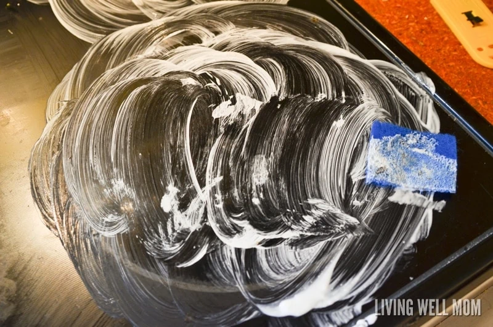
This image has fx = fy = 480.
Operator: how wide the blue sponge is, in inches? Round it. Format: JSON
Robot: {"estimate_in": 2}
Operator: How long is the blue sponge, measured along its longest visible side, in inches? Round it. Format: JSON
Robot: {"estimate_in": 3}
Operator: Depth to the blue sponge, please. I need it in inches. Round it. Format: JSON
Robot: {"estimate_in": 17}
